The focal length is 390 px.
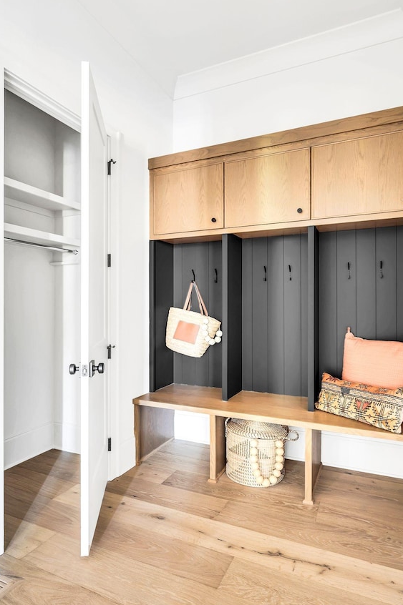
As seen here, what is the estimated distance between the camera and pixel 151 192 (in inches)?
113

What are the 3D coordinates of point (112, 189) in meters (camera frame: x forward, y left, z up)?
(2.52, 0.58, 0.74)

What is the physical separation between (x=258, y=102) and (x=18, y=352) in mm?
2545

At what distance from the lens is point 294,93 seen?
272 cm

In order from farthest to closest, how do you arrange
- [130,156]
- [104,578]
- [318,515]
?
1. [130,156]
2. [318,515]
3. [104,578]

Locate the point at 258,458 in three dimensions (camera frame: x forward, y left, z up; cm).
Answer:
(242, -36, -98)

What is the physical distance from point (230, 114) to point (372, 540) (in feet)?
9.48

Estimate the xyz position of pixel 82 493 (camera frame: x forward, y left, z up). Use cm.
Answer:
(171, 52, -84)

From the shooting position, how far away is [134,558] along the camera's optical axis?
1.77 meters

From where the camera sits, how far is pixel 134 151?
8.96 feet

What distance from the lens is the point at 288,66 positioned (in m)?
2.72

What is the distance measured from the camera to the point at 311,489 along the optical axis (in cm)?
222

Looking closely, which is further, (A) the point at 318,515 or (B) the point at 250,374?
(B) the point at 250,374

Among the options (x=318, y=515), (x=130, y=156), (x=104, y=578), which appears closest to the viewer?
(x=104, y=578)

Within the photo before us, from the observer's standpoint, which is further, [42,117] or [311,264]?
[42,117]

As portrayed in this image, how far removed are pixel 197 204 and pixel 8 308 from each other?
1.52 meters

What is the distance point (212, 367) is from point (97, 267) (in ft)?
4.51

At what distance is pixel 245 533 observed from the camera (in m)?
1.95

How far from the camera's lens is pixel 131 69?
267cm

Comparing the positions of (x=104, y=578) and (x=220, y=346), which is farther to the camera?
(x=220, y=346)

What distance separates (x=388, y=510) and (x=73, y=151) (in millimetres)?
3234

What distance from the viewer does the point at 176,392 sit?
287 centimetres

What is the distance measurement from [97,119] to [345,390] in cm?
207
